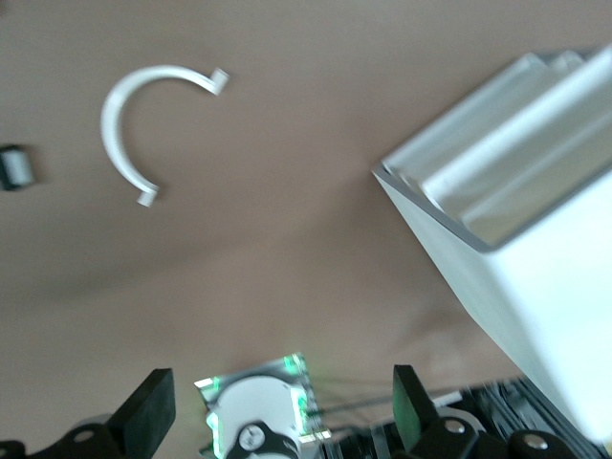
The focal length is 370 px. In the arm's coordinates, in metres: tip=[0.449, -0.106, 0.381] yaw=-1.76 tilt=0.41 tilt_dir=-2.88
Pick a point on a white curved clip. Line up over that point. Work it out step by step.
White curved clip: pixel (132, 81)
Going straight down, the gripper lands at: (248, 159)
Error right in the picture: about -0.127 m
Error up in the picture: about 0.104 m
Picture right, in the arm's axes = (cos(yaw), sin(yaw)) = (cos(-1.76), sin(-1.76)) = (-0.188, -0.982)
Picture up, in the arm's axes = (-sin(yaw), cos(yaw)) = (0.982, -0.188)
Move = error right * picture right + error up * picture up = -0.127 * (-0.188, -0.982) + 0.104 * (0.982, -0.188) = (0.126, 0.105) m
New position = tip + move = (0.449, -0.106) + (0.126, 0.105) = (0.575, -0.001) m
Length of the move = sqrt(0.126^2 + 0.105^2) = 0.164 m
Lined up before moving (within 0.02 m)? 0.164 >= 0.02, so no
